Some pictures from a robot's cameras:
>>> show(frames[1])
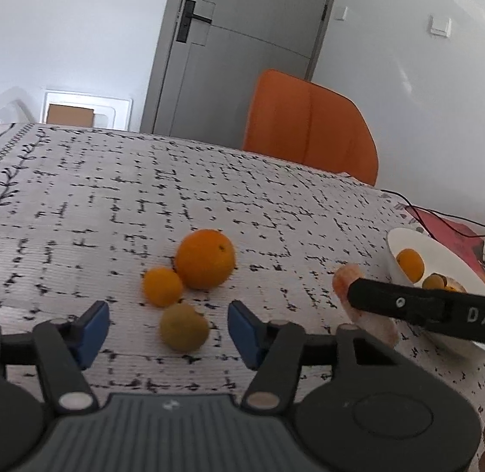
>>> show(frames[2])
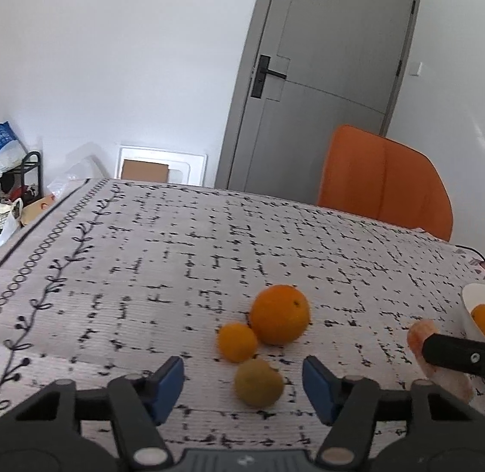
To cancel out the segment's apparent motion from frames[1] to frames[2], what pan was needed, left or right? right
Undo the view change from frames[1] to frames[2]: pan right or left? right
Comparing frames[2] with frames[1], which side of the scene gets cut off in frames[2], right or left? right
